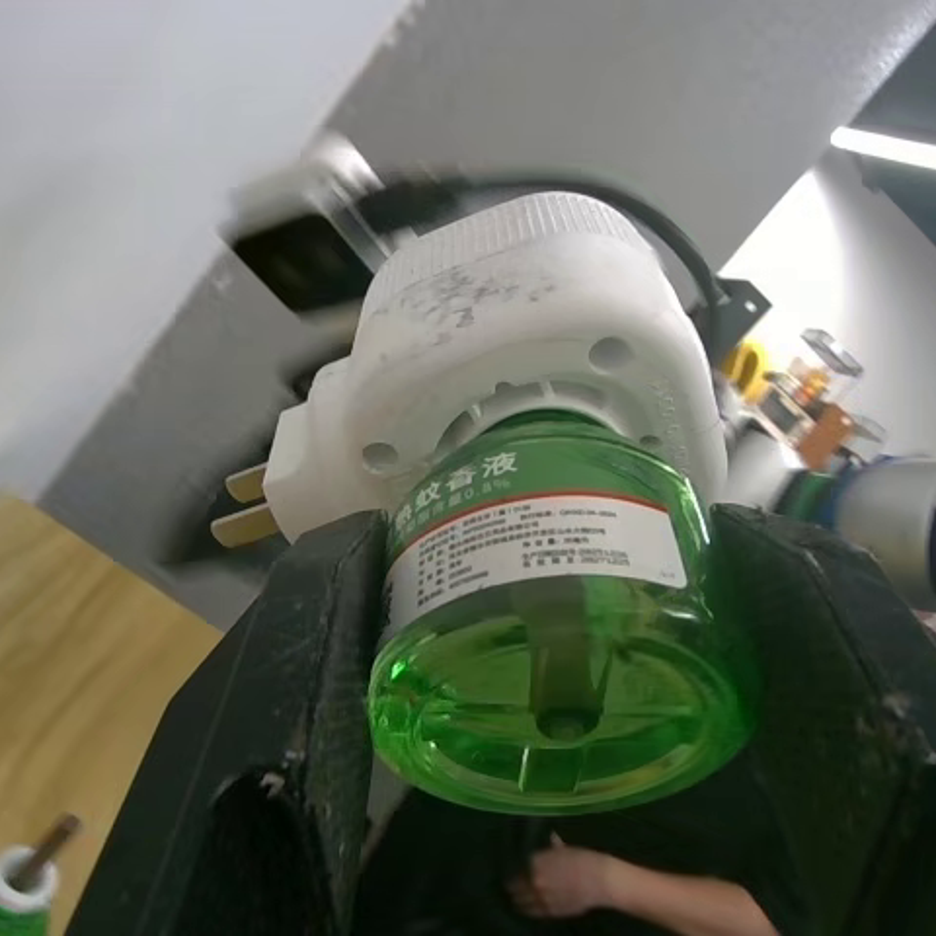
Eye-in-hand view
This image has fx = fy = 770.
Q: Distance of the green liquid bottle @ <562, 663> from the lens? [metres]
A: 0.075
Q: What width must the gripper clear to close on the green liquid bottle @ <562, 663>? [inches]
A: 1.4
